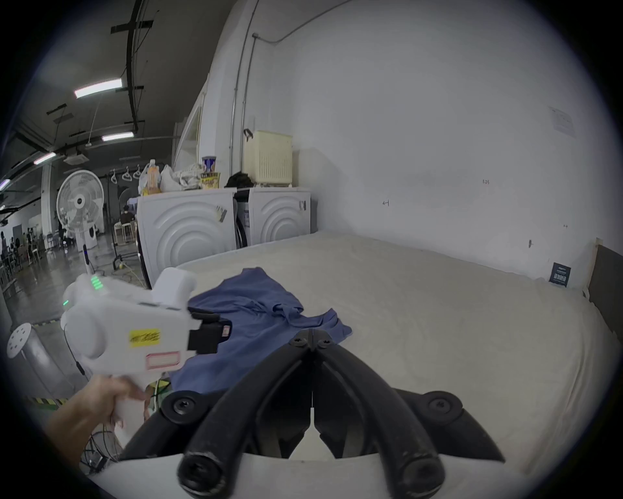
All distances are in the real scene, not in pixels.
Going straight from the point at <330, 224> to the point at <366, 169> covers 55 centimetres.
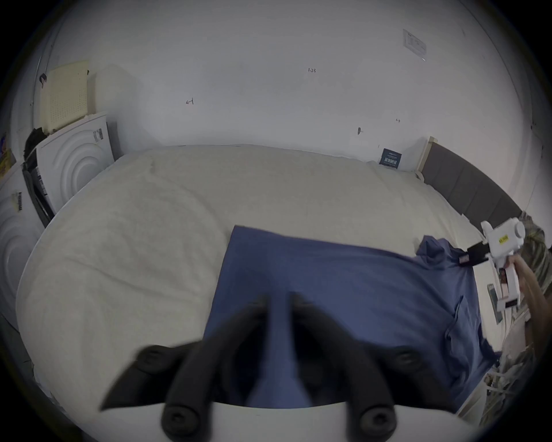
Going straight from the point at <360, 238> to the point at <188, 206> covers 40 centimetres.
